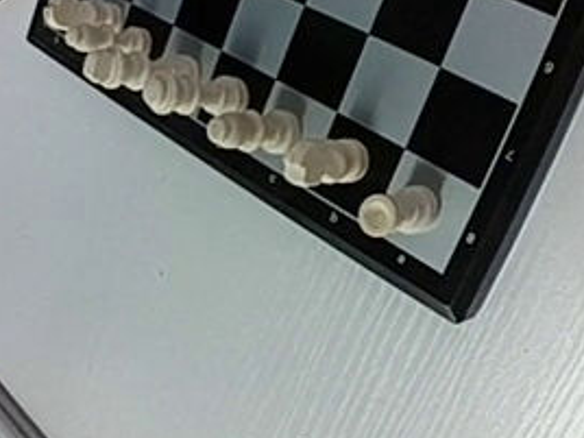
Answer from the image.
Estimate the distance between the camera and the spot at (38,338).
[1] 63.8 centimetres
[2] 42.6 centimetres
2
If you stretched a string from the spot at (347,284) straight to the spot at (495,327), how long would it be?
[1] 11.1 centimetres
[2] 6.4 centimetres
[3] 19.2 centimetres
[4] 3.7 centimetres
2
From this vantage point, how far off is the spot at (1,138)?
[1] 43.4 centimetres
[2] 21.8 centimetres
[3] 30.8 centimetres
[4] 61.2 centimetres
1
I'm trying to tell which is farther from the camera, the spot at (388,406) or the spot at (578,402).
[1] the spot at (578,402)
[2] the spot at (388,406)
2
Can you tell how much farther the camera is from the spot at (269,321) than from the spot at (495,327)?
[1] 24.7 centimetres
[2] 50.1 centimetres
[3] 12.1 centimetres
[4] 6.0 centimetres
4
